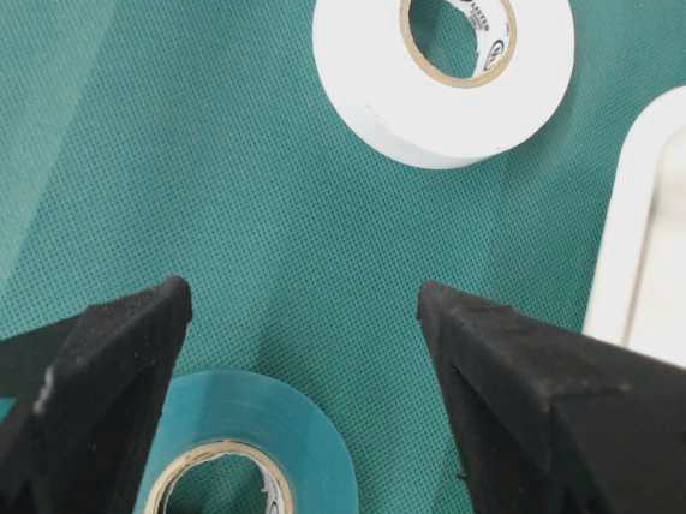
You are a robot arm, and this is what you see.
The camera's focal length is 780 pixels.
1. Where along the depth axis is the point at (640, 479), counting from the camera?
approximately 3.1 inches
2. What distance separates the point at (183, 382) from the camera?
approximately 7.6 inches
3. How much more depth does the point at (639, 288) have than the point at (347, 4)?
approximately 1.6 inches
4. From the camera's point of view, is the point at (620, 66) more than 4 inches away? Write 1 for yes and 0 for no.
1
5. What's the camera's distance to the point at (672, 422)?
approximately 3.3 inches
